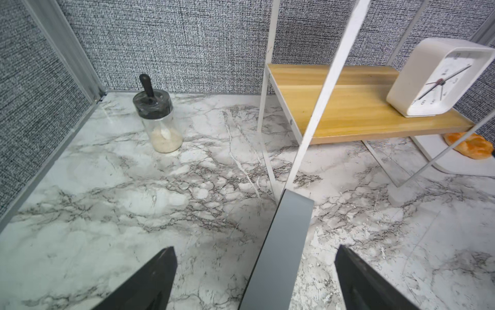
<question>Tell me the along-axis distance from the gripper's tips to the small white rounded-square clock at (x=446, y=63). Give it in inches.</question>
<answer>7.0 inches or so.</answer>
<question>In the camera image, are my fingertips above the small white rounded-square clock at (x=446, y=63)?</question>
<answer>No.</answer>
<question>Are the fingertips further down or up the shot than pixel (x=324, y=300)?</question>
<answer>The fingertips are further up in the shot.</answer>
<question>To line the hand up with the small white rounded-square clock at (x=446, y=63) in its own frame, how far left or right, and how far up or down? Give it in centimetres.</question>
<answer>It's 23.9 centimetres to the right and 8.9 centimetres up.</answer>
